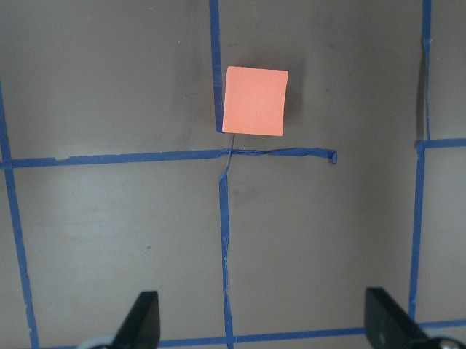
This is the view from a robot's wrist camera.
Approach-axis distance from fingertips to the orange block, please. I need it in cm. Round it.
18
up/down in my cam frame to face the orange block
up
